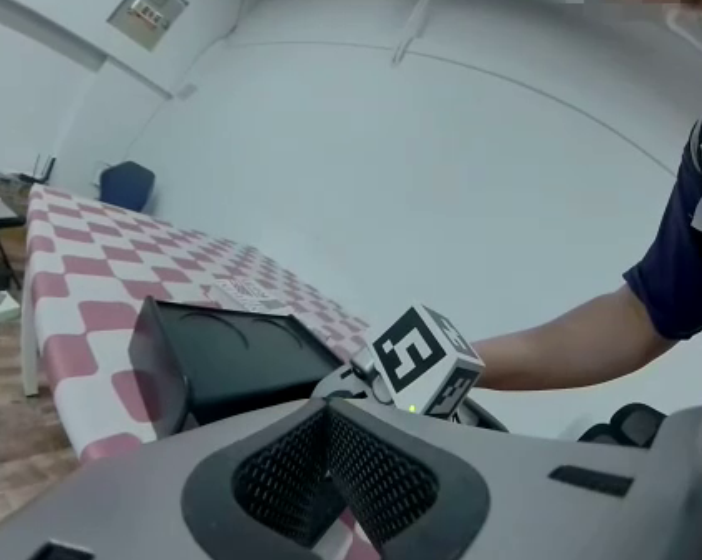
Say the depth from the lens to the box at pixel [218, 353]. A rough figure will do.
23 centimeters
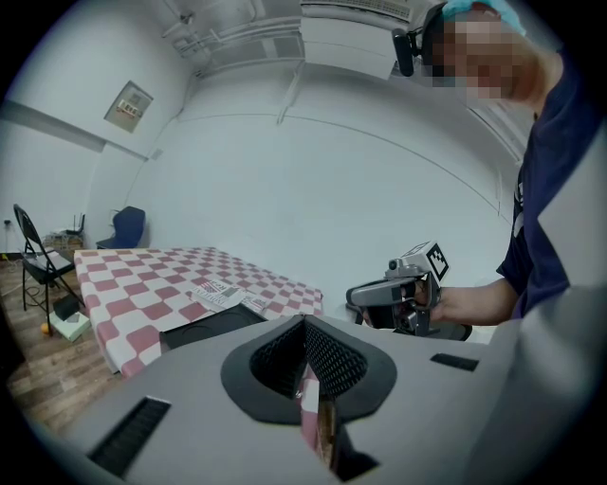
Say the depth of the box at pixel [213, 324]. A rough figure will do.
28 centimeters
